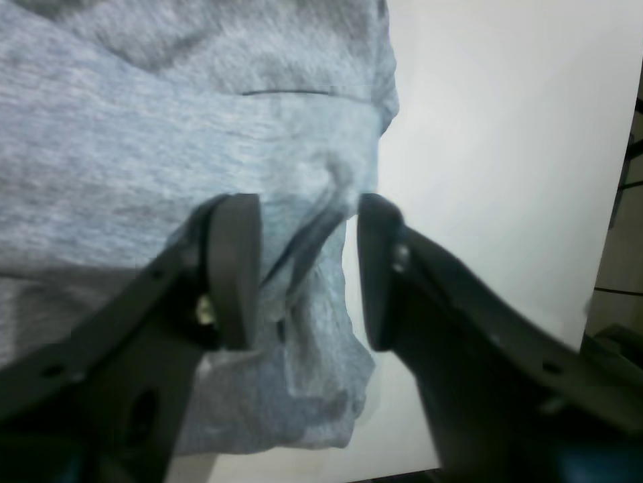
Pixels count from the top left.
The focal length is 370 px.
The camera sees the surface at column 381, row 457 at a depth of 25.6 cm.
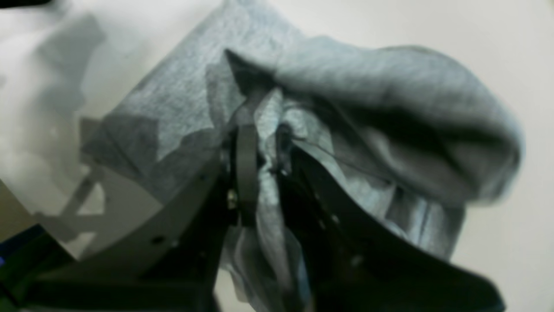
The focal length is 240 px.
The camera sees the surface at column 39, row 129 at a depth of 17.0 cm.
